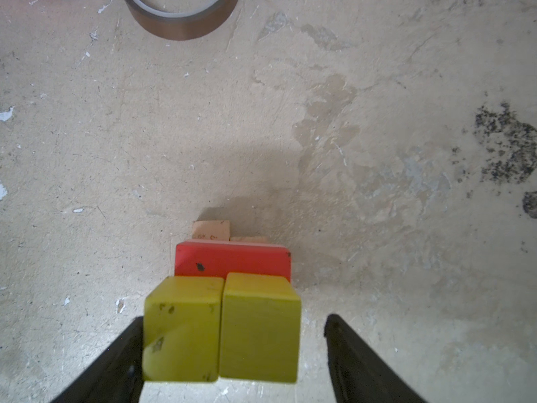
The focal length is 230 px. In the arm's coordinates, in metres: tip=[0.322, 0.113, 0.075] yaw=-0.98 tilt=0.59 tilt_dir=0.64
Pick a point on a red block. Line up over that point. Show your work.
Red block: at (204, 258)
Spot straight below the gripper: (233, 330)
Offset right in the image ≈ -0.015 m
Offset up in the image ≈ 0.026 m
Image right, in the arm's axes = (cos(yaw), sin(yaw)) = (cos(-0.98), sin(-0.98)) = (0.557, -0.830)
Image up, in the arm's axes = (-sin(yaw), cos(yaw)) = (0.830, 0.557)
Move = offset right × image right + offset up × image up = -0.015 × (0.557, -0.830) + 0.026 × (0.830, 0.557) = (0.013, 0.027) m
Target = tip + move = (0.322, 0.113) + (0.013, 0.027) = (0.335, 0.140) m
Distance to move = √(0.013² + 0.027²) = 0.030 m
Already lined up (within 0.02 m)? 0.030 ≥ 0.02, so no
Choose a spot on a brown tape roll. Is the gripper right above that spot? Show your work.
Brown tape roll: at (170, 26)
Spot straight below the gripper: (233, 330)
Offset right in the image ≈ -0.047 m
Offset up in the image ≈ 0.177 m
Image right, in the arm's axes = (cos(yaw), sin(yaw)) = (cos(-0.98), sin(-0.98)) = (0.557, -0.830)
Image up, in the arm's axes = (-sin(yaw), cos(yaw)) = (0.830, 0.557)
Move = offset right × image right + offset up × image up = -0.047 × (0.557, -0.830) + 0.177 × (0.830, 0.557) = (0.121, 0.138) m
Target = tip + move = (0.322, 0.113) + (0.121, 0.138) = (0.443, 0.251) m
Distance to move = √(0.121² + 0.138²) = 0.184 m
Lined up (within 0.02 m)? 0.184 ≥ 0.02, so no
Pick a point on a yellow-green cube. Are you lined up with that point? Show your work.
Yellow-green cube: at (181, 321)
Spot straight below the gripper: (233, 330)
Offset right in the image ≈ -0.019 m
Offset up in the image ≈ 0.007 m
Image right, in the arm's axes = (cos(yaw), sin(yaw)) = (cos(-0.98), sin(-0.98)) = (0.557, -0.830)
Image up, in the arm's axes = (-sin(yaw), cos(yaw)) = (0.830, 0.557)
Move = offset right × image right + offset up × image up = -0.019 × (0.557, -0.830) + 0.007 × (0.830, 0.557) = (-0.005, 0.020) m
Target = tip + move = (0.322, 0.113) + (-0.005, 0.020) = (0.317, 0.133) m
Distance to move = √((-0.005)² + 0.020²) = 0.021 m
Lined up (within 0.02 m)? 0.021 ≥ 0.02, so no
